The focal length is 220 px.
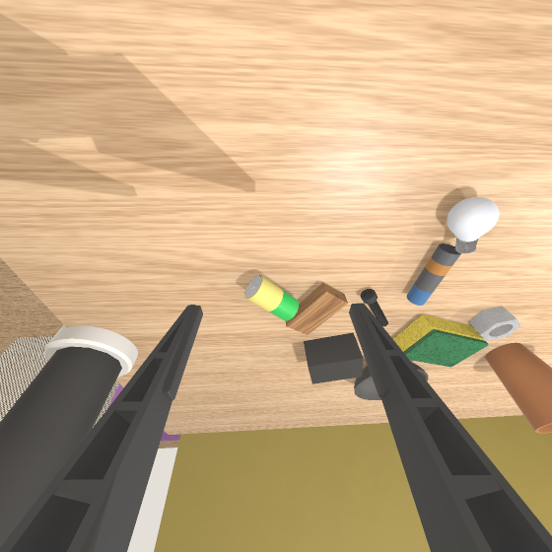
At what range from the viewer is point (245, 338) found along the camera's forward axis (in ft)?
0.918

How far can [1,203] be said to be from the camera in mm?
157

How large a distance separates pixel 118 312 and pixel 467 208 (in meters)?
0.332

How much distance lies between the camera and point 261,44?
0.113 meters

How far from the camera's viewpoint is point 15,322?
153.9 cm

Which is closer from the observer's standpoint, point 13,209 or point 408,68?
point 408,68

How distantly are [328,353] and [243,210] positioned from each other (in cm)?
20.0

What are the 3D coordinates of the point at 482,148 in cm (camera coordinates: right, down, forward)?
(14.3, -8.9, 15.1)

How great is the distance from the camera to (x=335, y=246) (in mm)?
197

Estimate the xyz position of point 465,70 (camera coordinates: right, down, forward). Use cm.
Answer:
(10.8, -11.7, 12.4)

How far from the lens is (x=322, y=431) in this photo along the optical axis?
63.6 cm

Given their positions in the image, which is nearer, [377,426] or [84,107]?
[84,107]

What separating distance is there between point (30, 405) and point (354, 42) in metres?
0.359

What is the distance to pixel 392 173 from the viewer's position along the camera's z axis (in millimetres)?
159

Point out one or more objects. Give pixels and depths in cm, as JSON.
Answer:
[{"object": "block", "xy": [316, 309], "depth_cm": 22.6}, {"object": "battery", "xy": [271, 298], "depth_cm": 20.1}, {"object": "sponge", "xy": [439, 341], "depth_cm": 25.6}, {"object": "bulb", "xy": [471, 222], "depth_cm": 15.8}, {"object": "nut", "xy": [493, 320], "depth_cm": 25.7}, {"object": "bolt", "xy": [371, 300], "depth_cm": 22.3}]

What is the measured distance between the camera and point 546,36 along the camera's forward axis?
11.7 centimetres

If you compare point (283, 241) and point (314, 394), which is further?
point (314, 394)

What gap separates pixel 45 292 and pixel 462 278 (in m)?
0.423
